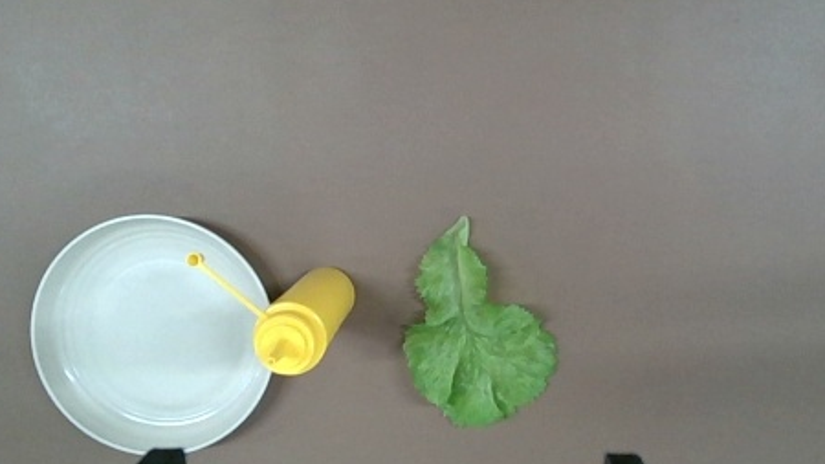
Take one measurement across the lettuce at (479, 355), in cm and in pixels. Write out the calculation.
Physical span ~ 14.1 cm
Opposite edges: (418, 270), (518, 409)
Span in pixels = sqrt((518 - 418)**2 + (409 - 270)**2) = 171 px
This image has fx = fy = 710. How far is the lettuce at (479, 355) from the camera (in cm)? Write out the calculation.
Depth = focal length * physical span / span in pixels = 710 * 14.1 / 171 = 58.5 cm
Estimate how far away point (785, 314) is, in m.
0.585
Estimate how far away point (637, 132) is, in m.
0.573
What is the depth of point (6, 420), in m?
0.601
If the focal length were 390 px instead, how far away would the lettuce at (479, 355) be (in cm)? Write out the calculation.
Depth = focal length * physical span / span in pixels = 390 * 14.1 / 171 = 32.2 cm
